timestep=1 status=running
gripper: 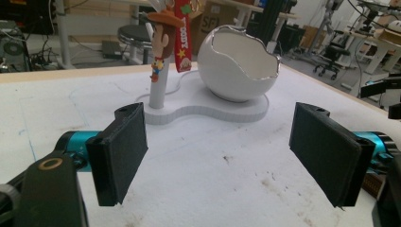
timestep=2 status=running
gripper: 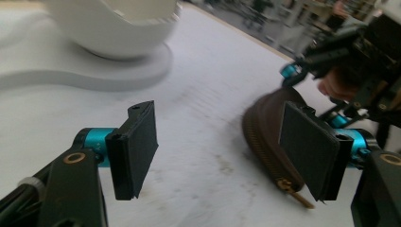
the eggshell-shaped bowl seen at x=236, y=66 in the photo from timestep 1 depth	0.285 m.
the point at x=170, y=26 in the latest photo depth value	0.220 m.
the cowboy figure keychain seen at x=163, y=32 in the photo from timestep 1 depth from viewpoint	0.197 m.
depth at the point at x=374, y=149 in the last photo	0.074 m.
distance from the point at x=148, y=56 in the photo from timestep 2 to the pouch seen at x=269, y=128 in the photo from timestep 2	0.172 m.
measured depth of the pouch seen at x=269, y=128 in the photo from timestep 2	0.192 m.
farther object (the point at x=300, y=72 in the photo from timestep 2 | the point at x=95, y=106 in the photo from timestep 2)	The point at x=300, y=72 in the photo from timestep 2.
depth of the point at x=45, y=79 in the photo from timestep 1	0.301 m.
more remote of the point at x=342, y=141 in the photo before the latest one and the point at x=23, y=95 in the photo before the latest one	The point at x=23, y=95 in the photo before the latest one.
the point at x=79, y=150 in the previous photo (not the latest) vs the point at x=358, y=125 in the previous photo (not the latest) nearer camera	The point at x=79, y=150 in the previous photo (not the latest).
